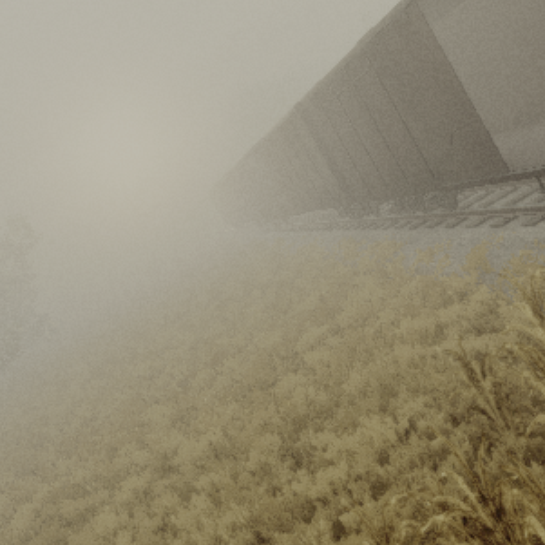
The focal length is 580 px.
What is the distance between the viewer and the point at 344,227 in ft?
76.0

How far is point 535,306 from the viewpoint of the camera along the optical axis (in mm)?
6024

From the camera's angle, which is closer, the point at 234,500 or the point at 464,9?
the point at 234,500

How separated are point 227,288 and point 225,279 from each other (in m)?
3.75

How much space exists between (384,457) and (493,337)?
2249mm

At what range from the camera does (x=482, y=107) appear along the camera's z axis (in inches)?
610

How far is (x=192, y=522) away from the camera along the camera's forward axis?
8214 millimetres

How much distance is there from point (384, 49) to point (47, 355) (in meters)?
33.9

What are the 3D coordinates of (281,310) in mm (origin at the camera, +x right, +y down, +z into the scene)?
(189, 961, 16527)

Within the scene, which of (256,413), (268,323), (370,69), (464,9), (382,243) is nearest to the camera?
(256,413)

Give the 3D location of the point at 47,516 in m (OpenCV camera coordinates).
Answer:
(-4.06, 4.30, 10.76)

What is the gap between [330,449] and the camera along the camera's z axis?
769 centimetres

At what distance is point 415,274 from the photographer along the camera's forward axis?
1333cm

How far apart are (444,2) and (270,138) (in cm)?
1062

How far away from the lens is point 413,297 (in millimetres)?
12118

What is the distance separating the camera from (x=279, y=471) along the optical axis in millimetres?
8344

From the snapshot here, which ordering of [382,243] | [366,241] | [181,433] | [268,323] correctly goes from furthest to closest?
1. [366,241]
2. [382,243]
3. [268,323]
4. [181,433]

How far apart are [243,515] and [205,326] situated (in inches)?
513

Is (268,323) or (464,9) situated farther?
(268,323)

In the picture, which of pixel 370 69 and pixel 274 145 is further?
pixel 274 145

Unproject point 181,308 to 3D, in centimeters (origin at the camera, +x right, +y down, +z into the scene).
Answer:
(-415, 149, 2621)

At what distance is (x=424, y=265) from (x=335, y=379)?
459 centimetres
